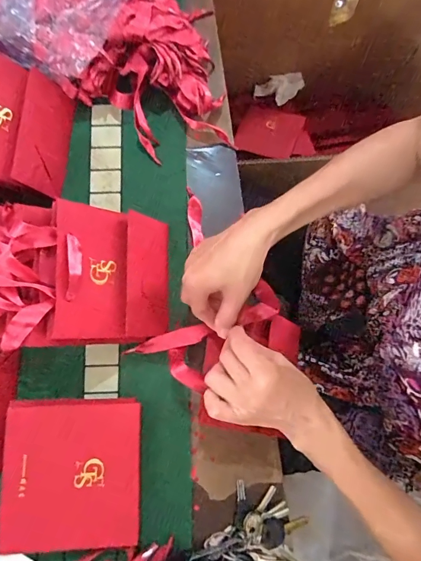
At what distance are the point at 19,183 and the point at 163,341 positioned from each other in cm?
24.6

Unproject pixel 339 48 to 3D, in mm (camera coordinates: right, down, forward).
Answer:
(299, -537, 841)

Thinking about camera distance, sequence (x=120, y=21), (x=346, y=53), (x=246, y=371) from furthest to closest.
(x=346, y=53)
(x=120, y=21)
(x=246, y=371)

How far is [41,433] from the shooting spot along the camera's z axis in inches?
15.34

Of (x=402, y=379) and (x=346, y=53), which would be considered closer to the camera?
(x=402, y=379)

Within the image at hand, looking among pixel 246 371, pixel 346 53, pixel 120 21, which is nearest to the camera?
pixel 246 371

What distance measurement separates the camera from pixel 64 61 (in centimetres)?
42.9

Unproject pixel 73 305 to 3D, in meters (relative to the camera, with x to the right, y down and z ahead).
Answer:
(-0.135, 0.025, 0.358)

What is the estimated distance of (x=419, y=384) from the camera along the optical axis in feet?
1.083

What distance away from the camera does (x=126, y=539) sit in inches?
14.53

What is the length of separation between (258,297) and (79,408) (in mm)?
240

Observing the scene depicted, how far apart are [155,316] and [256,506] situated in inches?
9.52

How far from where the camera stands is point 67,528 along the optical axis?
14.37 inches

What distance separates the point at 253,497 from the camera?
16.20 inches

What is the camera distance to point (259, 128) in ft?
2.833

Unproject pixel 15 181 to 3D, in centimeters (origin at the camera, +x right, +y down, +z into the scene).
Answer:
(-22.3, -11.4, 41.5)

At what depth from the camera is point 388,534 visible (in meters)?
0.328

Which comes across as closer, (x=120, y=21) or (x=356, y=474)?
(x=356, y=474)

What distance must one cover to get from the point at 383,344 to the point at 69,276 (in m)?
0.327

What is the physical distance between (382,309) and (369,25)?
2.304 ft

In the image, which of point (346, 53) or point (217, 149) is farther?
point (346, 53)

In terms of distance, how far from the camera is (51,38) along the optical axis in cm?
41.3

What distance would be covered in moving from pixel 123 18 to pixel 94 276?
12.32 inches
